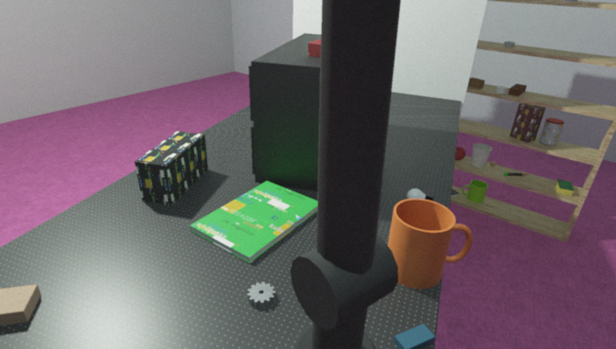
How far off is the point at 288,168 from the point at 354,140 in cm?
54.5

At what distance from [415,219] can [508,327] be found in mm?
994

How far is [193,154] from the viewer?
84.5 centimetres

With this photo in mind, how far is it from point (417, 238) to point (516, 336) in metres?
1.047

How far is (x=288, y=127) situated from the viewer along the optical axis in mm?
800

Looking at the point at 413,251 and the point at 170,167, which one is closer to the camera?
the point at 413,251

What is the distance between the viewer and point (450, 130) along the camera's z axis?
3.997 feet

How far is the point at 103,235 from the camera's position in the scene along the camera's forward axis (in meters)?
0.689

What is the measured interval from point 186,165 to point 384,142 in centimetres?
59.1

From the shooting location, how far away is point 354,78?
0.935 ft

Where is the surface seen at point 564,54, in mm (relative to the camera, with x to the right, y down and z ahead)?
(1052, -490, 1587)

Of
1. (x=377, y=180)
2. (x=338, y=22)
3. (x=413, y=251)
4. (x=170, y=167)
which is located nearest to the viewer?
(x=338, y=22)

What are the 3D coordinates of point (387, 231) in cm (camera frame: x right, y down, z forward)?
(15.0, 10.8, 73.1)

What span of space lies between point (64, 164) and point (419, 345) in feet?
7.995

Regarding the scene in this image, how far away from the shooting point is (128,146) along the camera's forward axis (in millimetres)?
2576

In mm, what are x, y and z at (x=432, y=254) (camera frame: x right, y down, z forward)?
(183, 118, 570)

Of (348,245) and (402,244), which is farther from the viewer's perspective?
(402,244)

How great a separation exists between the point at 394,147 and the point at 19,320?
2.918ft

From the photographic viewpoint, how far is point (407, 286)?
0.603 metres

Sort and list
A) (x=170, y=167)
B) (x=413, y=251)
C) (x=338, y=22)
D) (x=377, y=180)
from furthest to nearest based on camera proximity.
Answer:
(x=170, y=167) → (x=413, y=251) → (x=377, y=180) → (x=338, y=22)

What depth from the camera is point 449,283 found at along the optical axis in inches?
60.58

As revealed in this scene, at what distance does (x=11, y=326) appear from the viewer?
514 mm
